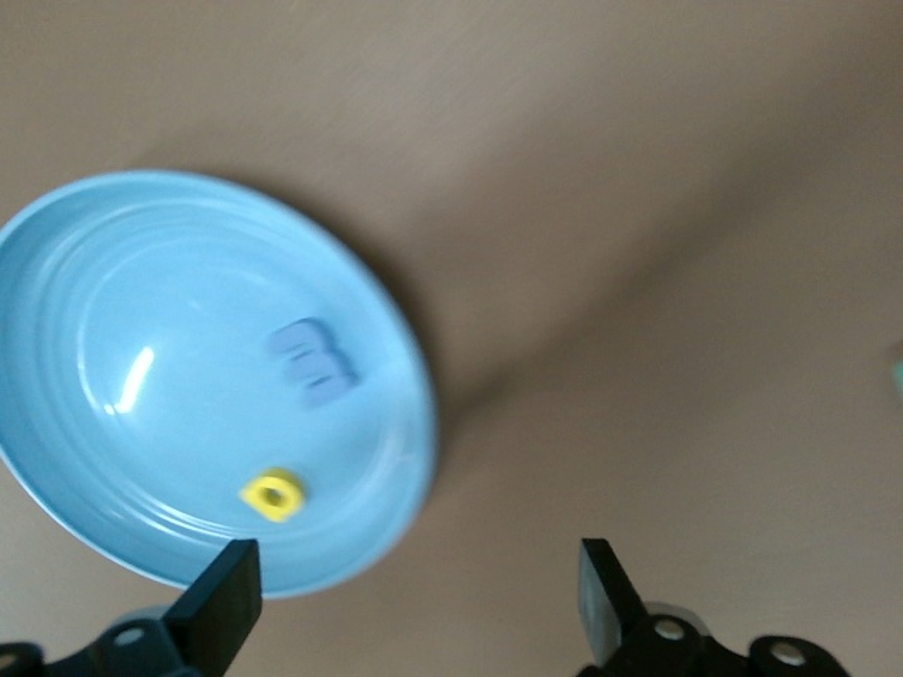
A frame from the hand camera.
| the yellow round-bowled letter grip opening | 2.4 centimeters |
